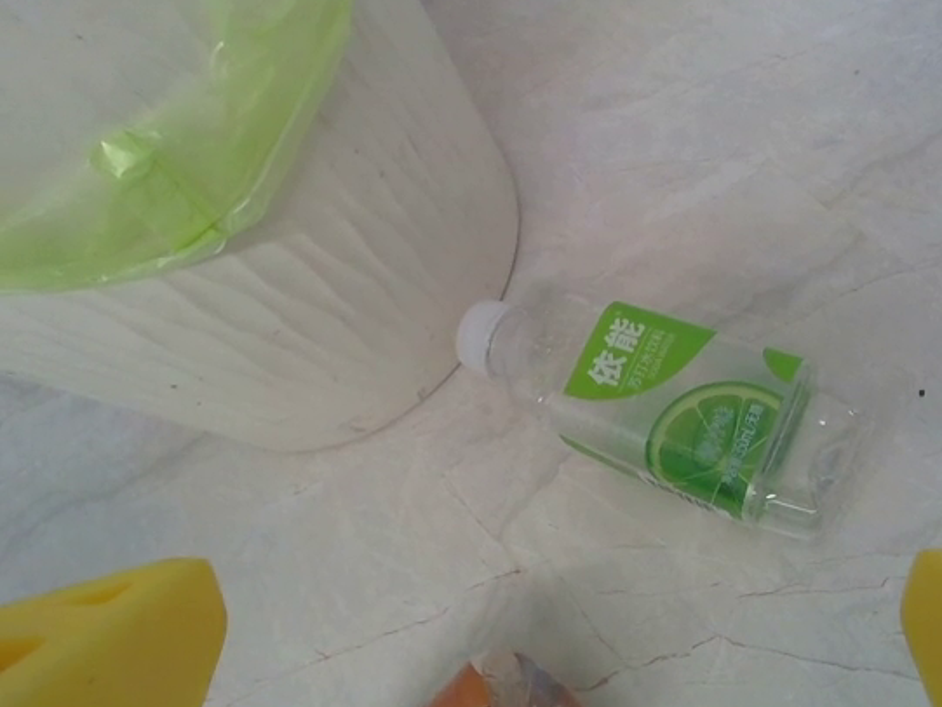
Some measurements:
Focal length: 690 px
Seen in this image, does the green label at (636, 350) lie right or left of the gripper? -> right
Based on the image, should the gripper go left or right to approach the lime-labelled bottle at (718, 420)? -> right
